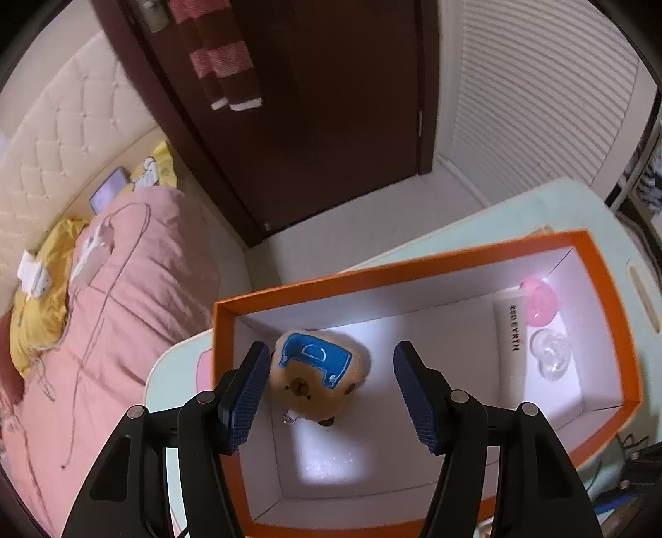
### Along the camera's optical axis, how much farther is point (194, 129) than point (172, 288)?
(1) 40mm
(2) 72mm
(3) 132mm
3

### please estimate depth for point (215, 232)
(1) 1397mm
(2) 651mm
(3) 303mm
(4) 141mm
2

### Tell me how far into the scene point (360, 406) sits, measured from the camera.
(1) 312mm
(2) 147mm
2

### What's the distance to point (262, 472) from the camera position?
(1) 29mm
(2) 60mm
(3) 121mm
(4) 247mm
3

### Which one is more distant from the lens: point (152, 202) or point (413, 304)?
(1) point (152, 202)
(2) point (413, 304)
1

